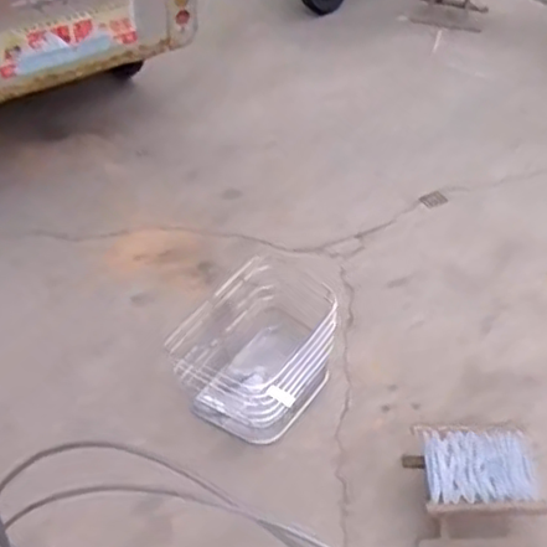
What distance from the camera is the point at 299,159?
2.335m

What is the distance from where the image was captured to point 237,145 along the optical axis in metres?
2.360

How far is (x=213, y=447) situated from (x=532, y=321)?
0.873 m

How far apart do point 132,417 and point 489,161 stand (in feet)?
4.582

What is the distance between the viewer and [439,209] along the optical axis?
7.577ft

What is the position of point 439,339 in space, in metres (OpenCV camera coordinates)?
(0.422, 0.167, 1.950)

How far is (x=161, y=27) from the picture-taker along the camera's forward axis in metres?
2.254

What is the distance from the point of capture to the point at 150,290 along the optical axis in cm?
203.7

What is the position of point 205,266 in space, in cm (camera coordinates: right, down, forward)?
(-18.9, -2.1, 215.0)

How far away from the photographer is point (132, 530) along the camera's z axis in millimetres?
1526

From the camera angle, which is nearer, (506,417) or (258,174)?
(506,417)

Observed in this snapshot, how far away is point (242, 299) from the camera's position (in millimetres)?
1874

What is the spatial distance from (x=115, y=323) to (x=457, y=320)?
0.864 metres

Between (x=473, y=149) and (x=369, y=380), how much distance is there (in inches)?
39.44

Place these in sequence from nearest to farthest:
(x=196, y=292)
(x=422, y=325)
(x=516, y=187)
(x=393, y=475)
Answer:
(x=393, y=475), (x=422, y=325), (x=196, y=292), (x=516, y=187)

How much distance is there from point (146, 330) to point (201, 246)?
30.4 cm

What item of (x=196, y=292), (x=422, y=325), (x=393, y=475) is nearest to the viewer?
(x=393, y=475)

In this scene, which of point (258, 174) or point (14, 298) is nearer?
point (14, 298)

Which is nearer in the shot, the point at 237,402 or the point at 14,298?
the point at 237,402

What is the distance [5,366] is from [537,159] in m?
1.715

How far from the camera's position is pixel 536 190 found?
7.711ft

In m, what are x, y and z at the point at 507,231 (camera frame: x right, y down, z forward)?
(0.685, -0.123, 2.225)

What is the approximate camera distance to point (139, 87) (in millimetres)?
2681
